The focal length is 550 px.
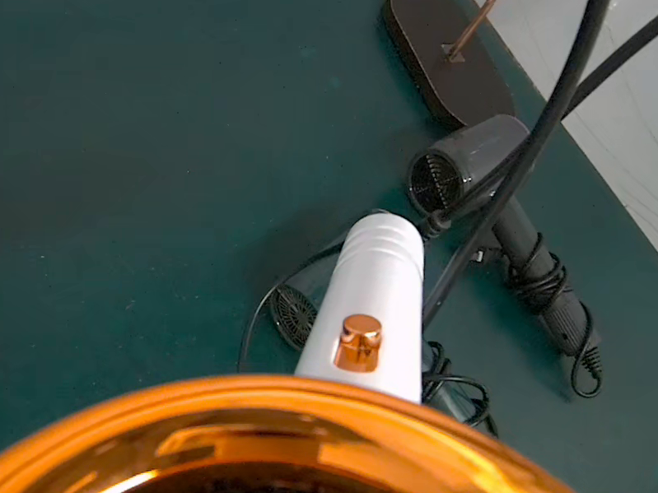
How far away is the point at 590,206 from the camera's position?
2.341ft

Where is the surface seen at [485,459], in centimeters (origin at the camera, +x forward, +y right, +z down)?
(6.9, 1.9, 2.5)

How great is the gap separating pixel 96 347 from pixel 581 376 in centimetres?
46.0

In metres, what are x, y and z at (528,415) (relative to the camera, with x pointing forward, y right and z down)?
(0.520, 0.177, 0.146)

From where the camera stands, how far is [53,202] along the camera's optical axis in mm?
406

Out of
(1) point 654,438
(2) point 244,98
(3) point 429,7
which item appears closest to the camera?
(2) point 244,98

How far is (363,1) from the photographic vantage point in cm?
70.2

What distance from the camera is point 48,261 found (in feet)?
1.257

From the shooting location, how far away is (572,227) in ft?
2.228

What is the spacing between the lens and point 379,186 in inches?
22.42

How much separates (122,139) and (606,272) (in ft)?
1.763

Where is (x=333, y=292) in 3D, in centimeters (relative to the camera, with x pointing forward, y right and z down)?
(14.0, 0.0, 1.1)

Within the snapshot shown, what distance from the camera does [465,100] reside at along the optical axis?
2.183 ft

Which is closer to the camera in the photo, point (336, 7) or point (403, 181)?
point (403, 181)

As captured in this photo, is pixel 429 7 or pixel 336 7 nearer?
pixel 336 7

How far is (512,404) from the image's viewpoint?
20.42 inches

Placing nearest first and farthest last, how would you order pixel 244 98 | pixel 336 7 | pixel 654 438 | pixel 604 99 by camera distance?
pixel 244 98, pixel 654 438, pixel 336 7, pixel 604 99

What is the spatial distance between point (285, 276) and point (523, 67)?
1.660 feet

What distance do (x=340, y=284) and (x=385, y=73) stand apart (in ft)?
1.804

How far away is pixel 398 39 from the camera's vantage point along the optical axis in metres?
0.681

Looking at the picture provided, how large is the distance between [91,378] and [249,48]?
0.357 meters

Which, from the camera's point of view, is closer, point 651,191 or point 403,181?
point 403,181

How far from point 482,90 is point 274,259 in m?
0.354
